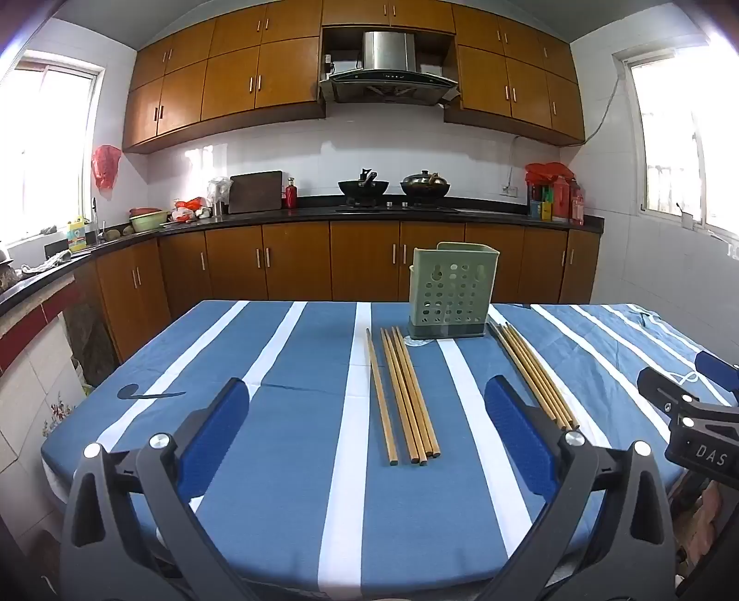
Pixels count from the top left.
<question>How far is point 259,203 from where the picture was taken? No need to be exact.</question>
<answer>Roughly 1.8 m</answer>
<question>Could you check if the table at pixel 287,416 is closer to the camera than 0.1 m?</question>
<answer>No</answer>
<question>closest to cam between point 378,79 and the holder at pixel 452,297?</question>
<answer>The holder at pixel 452,297</answer>
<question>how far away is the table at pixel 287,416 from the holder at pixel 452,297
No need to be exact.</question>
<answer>Roughly 0.3 m</answer>
